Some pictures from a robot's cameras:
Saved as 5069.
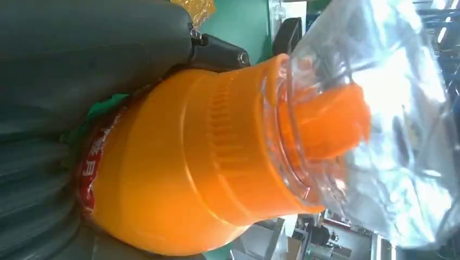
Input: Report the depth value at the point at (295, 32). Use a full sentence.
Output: The point at (295, 32) has a depth from the camera of 34.4 inches.
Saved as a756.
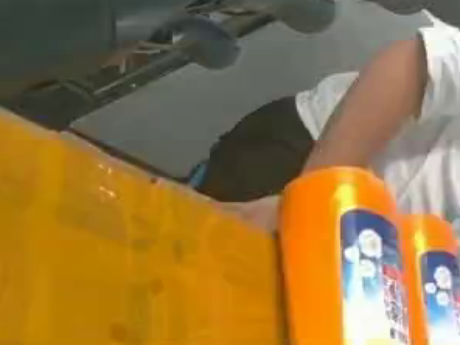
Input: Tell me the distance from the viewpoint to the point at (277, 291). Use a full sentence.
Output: In this image, the depth of the point at (277, 291) is roughly 16.9 inches.
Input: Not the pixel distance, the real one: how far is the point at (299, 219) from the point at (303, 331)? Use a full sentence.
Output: The segment joining the point at (299, 219) and the point at (303, 331) has a length of 2.9 inches.
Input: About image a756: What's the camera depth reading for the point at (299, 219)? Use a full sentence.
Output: From where the picture was taken, the point at (299, 219) is about 17.1 inches away.
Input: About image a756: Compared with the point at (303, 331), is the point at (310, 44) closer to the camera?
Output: No
